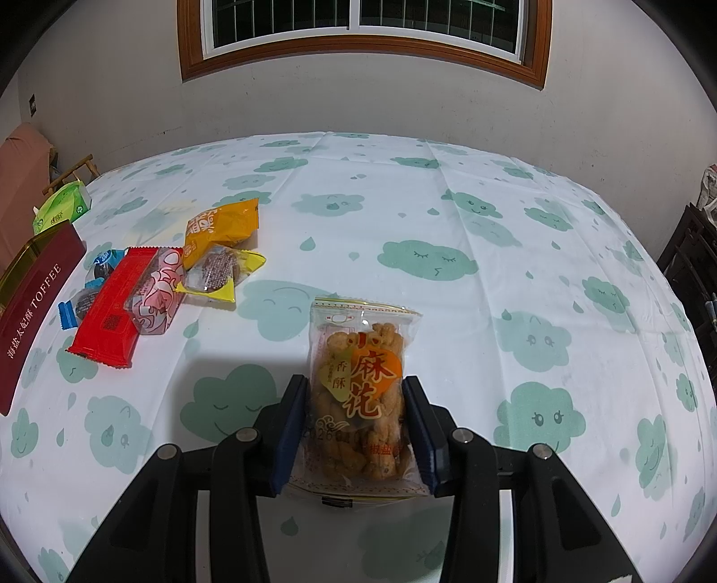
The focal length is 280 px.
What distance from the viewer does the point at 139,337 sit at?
0.468 ft

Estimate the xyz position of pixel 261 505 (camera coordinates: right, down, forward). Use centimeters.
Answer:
(-3.9, 8.3, 9.1)

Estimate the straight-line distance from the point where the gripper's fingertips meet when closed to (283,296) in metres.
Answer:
0.07

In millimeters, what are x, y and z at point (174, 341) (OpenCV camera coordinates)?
(-110, 19, 143)

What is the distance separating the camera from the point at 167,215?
0.798 feet

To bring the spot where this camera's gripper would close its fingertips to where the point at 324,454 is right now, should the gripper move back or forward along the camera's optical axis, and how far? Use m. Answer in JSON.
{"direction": "back", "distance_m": 0.037}

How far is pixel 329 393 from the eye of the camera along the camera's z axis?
0.340ft

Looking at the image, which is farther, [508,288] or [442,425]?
[508,288]

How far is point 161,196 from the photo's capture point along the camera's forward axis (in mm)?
281

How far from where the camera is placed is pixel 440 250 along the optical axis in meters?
0.20

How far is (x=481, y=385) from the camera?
0.13 m

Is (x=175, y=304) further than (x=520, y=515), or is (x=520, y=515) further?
(x=175, y=304)

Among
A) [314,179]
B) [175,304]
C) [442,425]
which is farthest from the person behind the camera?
[314,179]

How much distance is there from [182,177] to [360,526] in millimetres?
451

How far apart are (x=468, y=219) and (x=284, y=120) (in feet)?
3.48

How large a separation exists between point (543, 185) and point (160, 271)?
0.50 metres

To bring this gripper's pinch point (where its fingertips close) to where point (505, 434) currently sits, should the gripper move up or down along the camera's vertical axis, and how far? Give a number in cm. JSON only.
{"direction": "down", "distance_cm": 2.5}

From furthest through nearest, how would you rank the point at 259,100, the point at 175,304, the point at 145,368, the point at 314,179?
the point at 259,100
the point at 314,179
the point at 175,304
the point at 145,368

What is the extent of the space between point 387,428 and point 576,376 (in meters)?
0.13

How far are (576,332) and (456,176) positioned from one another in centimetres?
24.1

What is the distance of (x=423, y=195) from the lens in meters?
0.26

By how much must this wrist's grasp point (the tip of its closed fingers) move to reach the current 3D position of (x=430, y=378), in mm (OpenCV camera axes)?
(38, -2, 4)

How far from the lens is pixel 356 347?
0.376 feet

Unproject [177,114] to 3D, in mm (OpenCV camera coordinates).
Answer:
(-843, -936, 861)

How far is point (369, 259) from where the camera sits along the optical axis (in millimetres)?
190

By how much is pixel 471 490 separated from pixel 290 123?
48.68 inches
